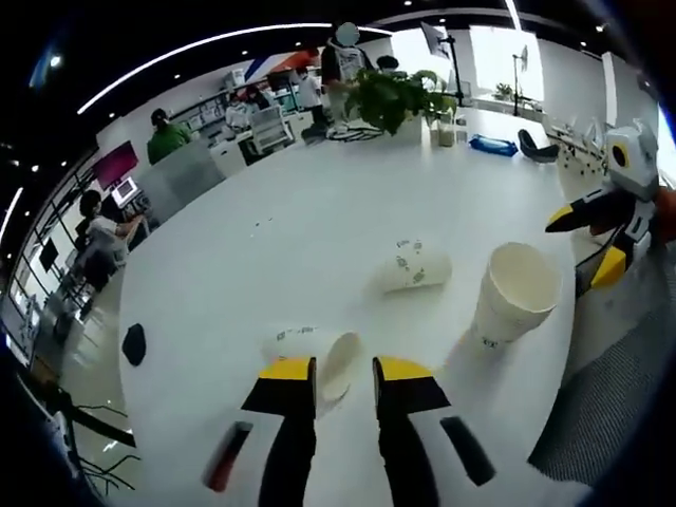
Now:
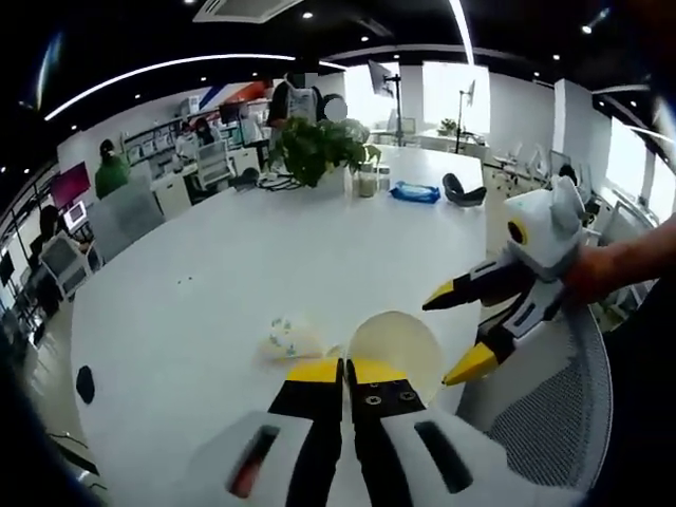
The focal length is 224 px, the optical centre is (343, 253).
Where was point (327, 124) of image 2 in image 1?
[403, 73]
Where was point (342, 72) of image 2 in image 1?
[389, 37]
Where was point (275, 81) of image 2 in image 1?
[319, 49]
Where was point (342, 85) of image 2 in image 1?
[390, 49]
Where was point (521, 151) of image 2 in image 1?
[576, 122]
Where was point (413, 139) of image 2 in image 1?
[470, 103]
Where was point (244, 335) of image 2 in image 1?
[348, 268]
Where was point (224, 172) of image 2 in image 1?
[280, 136]
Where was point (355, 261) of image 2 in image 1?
[454, 199]
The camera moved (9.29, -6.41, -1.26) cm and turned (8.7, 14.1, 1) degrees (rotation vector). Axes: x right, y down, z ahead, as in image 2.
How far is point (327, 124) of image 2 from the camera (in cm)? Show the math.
Same point in image 1: (403, 73)
Lens distortion: too large to triangulate
Depth by eye ≈ 67.8 cm
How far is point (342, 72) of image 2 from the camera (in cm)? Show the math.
Same point in image 1: (389, 37)
Lens distortion: too large to triangulate
Depth by eye ≈ 422.5 cm
